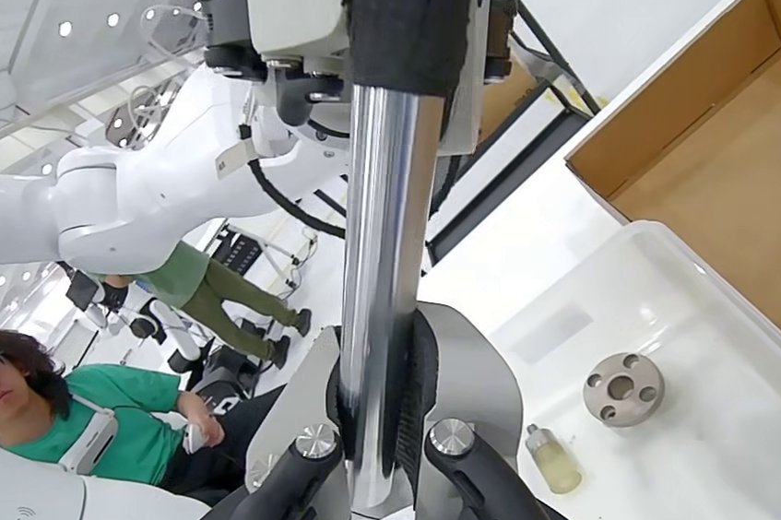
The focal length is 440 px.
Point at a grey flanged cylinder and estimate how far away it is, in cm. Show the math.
Location: (624, 385)
Edges: (596, 418), (651, 362)
Size in the image = sqrt((651 - 596)^2 + (418 - 362)^2) = 78 px
Real size ≈ 5.5 cm
Distance from the camera = focal length * real size / size in the image = 440 * 5.5 / 78 = 31.0 cm
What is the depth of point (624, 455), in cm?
30.9
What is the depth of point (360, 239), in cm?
9.0
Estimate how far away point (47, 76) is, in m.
4.125
